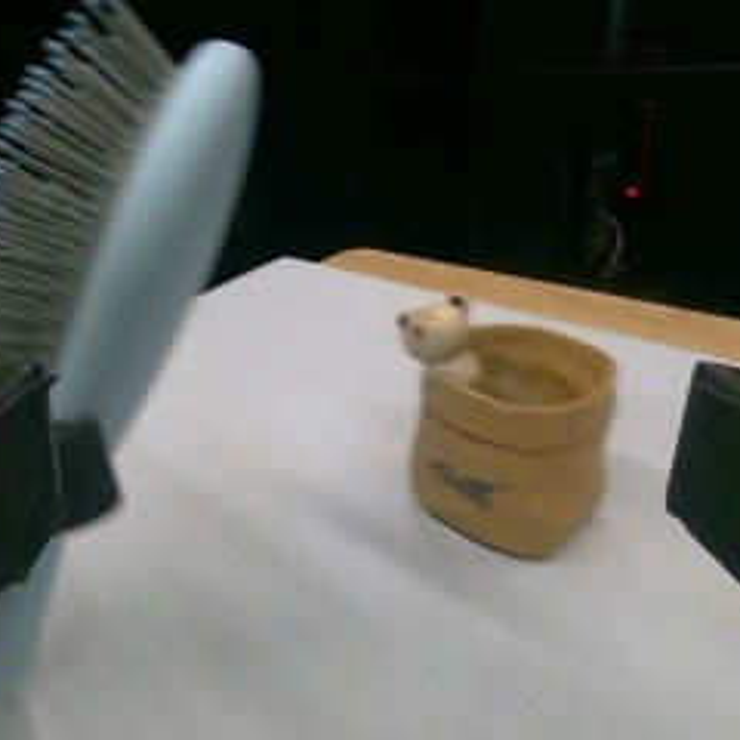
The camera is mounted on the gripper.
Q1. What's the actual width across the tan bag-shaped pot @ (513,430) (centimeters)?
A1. 7.3 centimeters.

